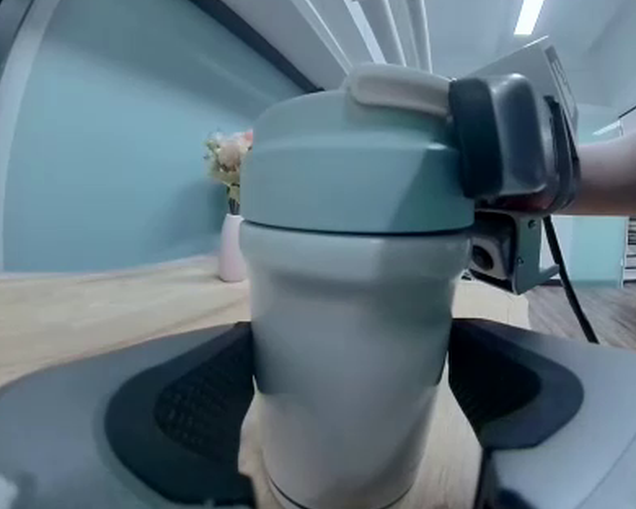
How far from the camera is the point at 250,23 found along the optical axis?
0.874m

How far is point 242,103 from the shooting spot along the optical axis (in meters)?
1.082

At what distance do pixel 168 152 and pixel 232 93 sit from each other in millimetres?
458

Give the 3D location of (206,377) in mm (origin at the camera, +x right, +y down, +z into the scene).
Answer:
(-31, 35, 65)

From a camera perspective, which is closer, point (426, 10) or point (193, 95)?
point (193, 95)

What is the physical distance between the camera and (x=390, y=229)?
5.3 centimetres

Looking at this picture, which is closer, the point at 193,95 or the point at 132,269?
the point at 132,269

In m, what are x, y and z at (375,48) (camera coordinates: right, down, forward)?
(0.373, -1.407, 1.281)

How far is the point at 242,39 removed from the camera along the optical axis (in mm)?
950

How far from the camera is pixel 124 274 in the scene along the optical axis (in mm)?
435

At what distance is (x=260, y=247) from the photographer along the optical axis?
0.065 meters

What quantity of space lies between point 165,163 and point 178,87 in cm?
31.7

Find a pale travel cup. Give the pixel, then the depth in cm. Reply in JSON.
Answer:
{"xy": [351, 364], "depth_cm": 6.5}

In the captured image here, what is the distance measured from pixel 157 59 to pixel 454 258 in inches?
44.79

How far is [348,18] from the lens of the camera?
0.999m

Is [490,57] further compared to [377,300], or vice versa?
[490,57]

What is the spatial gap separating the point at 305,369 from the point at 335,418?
21 millimetres

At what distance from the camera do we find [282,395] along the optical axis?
0.264ft
